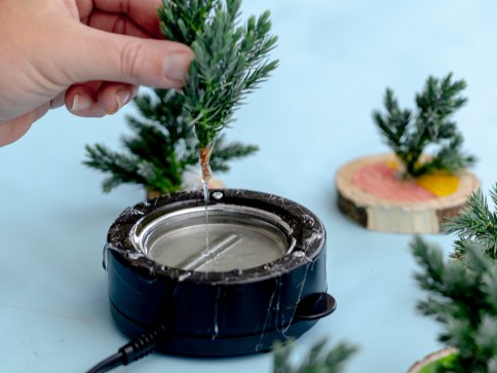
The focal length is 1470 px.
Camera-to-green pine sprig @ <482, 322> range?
About 60.6 centimeters.

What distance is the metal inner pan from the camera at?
About 70.9 centimeters.

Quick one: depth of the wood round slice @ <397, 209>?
About 78.9 centimeters.

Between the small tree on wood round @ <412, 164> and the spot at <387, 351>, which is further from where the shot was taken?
The small tree on wood round @ <412, 164>.

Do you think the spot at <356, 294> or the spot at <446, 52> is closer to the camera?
The spot at <356, 294>.

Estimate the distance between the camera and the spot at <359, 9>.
About 104.8 centimeters.

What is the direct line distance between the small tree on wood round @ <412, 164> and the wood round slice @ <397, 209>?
About 4.3 centimeters.

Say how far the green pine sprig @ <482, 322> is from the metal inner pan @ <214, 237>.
About 16.0 centimeters.

